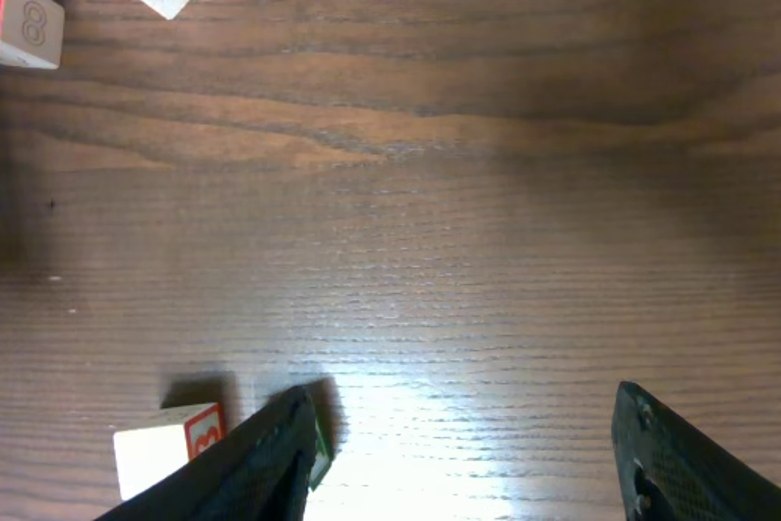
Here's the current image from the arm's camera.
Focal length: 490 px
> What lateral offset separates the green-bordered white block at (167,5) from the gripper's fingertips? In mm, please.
134 millimetres left to line up with the green-bordered white block at (167,5).
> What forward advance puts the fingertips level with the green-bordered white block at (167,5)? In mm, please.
177 millimetres forward.
